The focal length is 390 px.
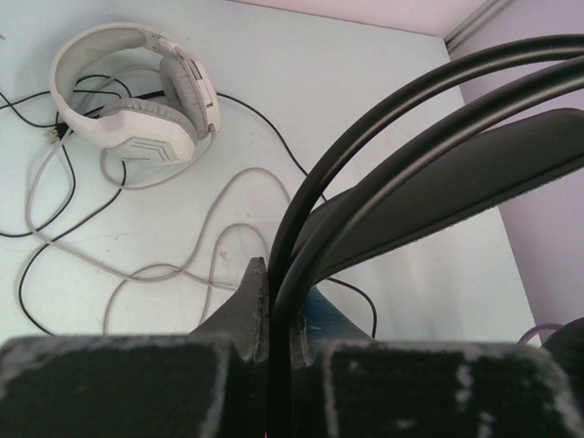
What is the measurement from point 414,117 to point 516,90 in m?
0.756

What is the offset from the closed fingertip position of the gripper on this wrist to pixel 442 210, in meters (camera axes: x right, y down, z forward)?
(0.040, -0.020, -0.056)

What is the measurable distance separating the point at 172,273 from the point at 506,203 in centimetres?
72.2

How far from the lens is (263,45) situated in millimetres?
673

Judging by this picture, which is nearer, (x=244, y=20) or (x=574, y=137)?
(x=574, y=137)

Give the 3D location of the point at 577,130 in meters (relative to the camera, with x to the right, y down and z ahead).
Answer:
(0.066, -0.021, 0.091)

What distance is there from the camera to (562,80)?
7.9 cm

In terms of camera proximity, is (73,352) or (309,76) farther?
(309,76)

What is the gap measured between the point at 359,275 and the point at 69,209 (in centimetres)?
42.3

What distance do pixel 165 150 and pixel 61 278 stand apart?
0.630 ft

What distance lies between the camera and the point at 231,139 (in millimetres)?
596

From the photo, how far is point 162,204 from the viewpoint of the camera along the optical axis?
52.3cm

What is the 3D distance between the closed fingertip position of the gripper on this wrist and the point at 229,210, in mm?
424

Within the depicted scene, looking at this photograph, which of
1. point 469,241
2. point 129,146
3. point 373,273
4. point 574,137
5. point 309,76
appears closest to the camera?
point 574,137

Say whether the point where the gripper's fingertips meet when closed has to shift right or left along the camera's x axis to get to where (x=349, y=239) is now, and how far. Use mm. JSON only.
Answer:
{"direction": "right", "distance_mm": 19}

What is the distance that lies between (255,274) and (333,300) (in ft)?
1.607

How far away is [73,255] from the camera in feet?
1.511

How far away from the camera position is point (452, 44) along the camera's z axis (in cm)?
91.9

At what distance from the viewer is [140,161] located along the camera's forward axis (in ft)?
1.596

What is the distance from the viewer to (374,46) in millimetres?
797

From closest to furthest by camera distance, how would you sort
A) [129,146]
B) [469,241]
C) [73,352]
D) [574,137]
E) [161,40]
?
[73,352] → [574,137] → [129,146] → [161,40] → [469,241]

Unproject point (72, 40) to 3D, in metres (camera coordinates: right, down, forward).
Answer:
(-0.277, -0.225, 0.488)

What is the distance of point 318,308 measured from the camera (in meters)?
0.096

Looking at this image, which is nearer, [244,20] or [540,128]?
[540,128]

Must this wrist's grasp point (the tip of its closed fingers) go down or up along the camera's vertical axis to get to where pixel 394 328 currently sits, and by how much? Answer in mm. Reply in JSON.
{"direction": "down", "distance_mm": 158}

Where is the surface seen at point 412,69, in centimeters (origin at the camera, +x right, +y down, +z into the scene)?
(25.5, -31.5, 83.0)

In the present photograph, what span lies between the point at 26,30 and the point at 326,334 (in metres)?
0.620
